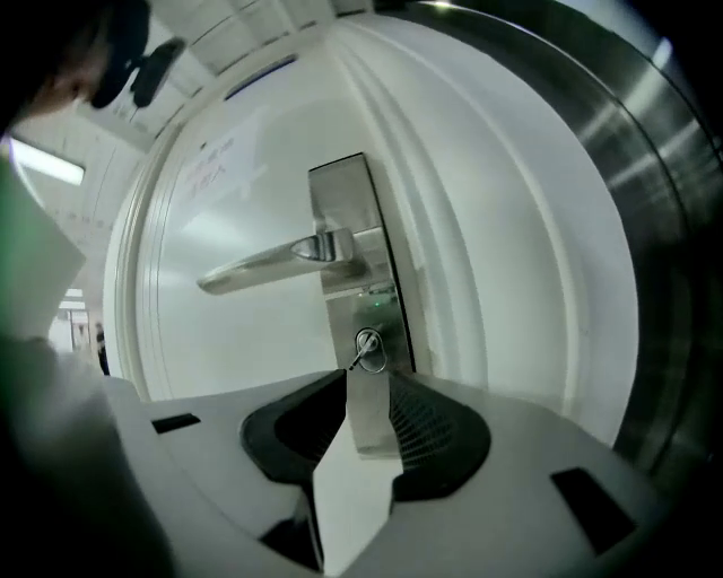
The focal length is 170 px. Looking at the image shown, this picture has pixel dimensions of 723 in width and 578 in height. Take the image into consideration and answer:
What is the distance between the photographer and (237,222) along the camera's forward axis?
196 millimetres

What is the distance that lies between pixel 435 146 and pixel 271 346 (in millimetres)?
253

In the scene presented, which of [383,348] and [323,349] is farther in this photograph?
[323,349]

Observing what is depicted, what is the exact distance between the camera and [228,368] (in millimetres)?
182

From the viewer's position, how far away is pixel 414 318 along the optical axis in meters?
0.14

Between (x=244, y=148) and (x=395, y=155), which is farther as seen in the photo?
(x=244, y=148)

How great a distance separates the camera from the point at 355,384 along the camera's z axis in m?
0.14

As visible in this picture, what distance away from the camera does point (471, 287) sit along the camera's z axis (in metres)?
0.11

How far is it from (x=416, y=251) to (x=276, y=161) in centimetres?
22.9

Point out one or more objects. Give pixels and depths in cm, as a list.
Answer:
- key (357,359): 14.1 cm
- lock (372,339): 13.9 cm

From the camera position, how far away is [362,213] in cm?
15.3

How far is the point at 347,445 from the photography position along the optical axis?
145 millimetres

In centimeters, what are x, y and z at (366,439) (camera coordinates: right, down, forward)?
(0.3, 15.0, 13.6)

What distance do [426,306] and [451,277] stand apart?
0.03 meters

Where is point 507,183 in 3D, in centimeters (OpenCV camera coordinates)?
(10.8, -7.8, 9.3)

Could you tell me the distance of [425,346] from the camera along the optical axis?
136 mm

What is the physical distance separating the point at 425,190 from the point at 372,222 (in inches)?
2.10

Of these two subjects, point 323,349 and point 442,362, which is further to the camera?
point 323,349
